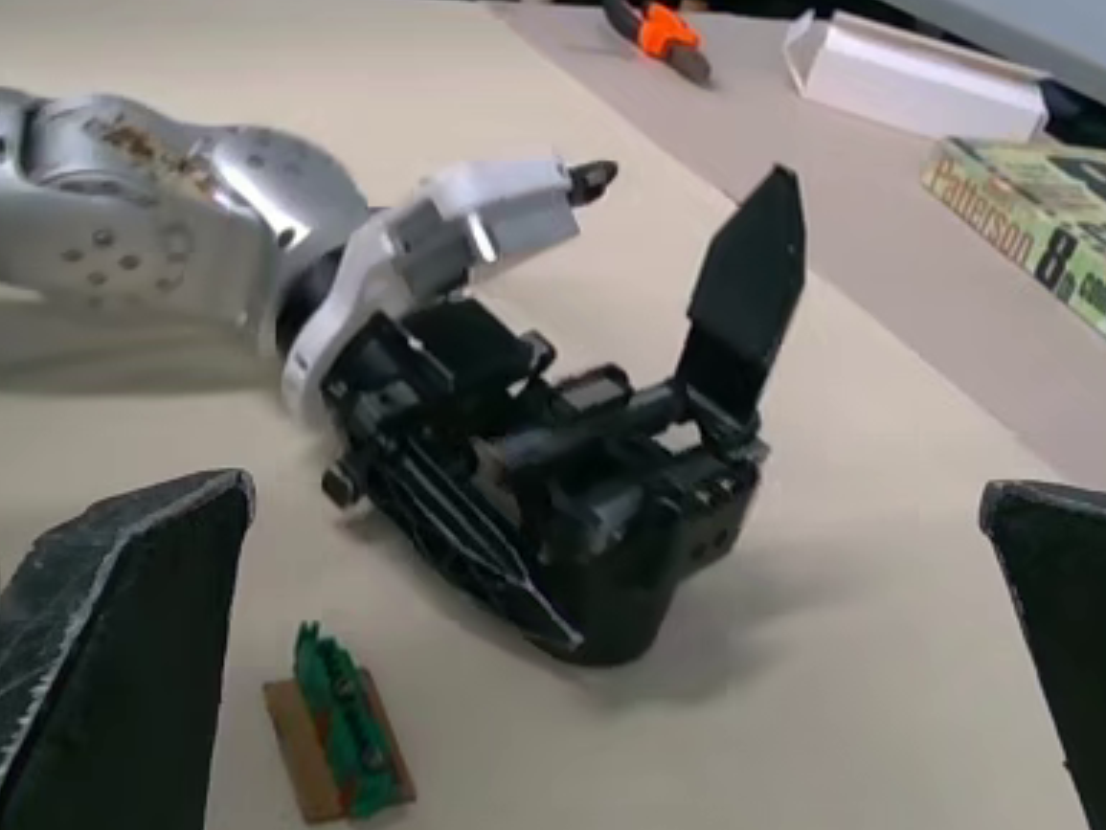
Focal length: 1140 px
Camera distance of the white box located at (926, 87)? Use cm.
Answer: 78.9 cm
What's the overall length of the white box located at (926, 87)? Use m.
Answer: 0.188 m
